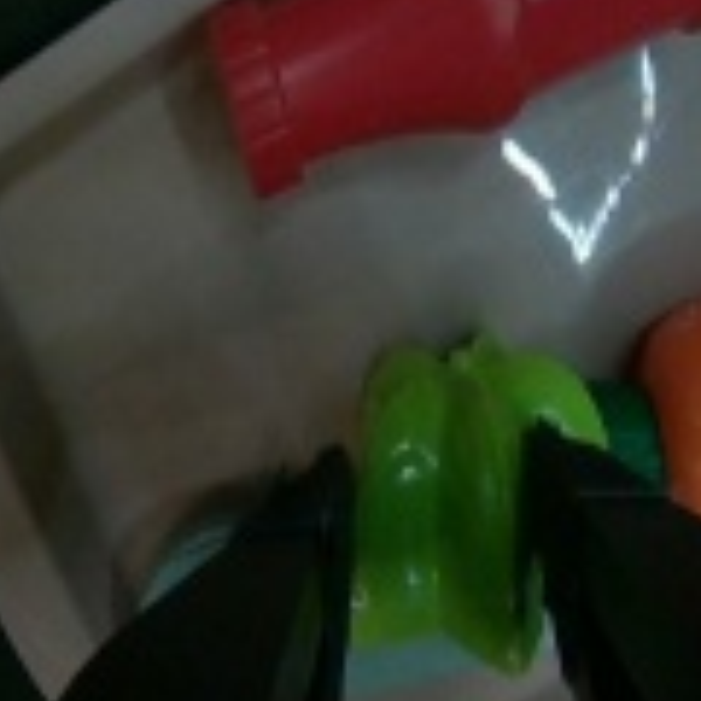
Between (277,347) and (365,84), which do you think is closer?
(365,84)

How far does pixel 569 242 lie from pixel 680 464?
36mm

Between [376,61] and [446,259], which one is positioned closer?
[376,61]

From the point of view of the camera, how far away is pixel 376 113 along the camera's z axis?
0.440 feet

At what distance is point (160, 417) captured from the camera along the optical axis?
0.544 feet

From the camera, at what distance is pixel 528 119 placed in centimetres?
16.2

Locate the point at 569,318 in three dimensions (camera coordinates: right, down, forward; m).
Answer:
(0.042, -0.005, 0.174)

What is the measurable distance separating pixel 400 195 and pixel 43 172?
0.194 ft

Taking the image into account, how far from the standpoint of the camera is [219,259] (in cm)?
15.9

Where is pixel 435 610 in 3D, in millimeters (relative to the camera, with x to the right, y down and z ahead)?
(13, 31, 144)

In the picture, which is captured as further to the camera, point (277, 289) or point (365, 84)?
point (277, 289)

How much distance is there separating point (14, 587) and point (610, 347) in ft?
0.378

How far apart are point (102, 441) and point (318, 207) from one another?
0.163ft

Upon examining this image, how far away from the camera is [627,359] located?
17.9 centimetres

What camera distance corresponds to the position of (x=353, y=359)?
0.169m

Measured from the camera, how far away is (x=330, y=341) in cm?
16.7

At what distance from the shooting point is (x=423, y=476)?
141 mm

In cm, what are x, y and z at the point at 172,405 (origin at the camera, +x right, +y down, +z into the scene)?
(-3.2, 0.7, 16.6)

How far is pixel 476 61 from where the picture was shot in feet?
0.427

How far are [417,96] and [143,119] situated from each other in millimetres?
46
